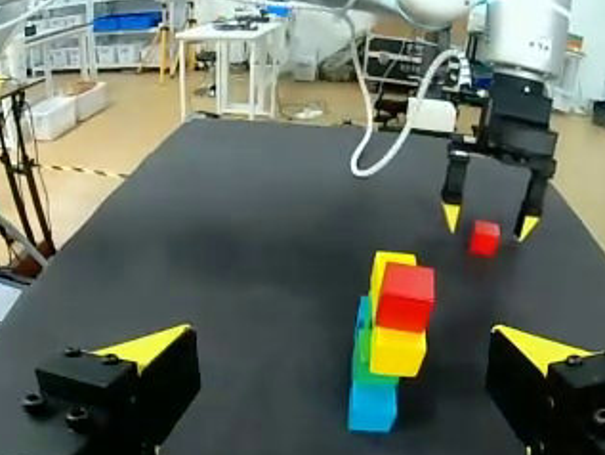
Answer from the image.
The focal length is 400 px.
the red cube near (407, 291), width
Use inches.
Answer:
1.2 inches.
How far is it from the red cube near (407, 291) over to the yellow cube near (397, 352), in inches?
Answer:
1.6 inches.
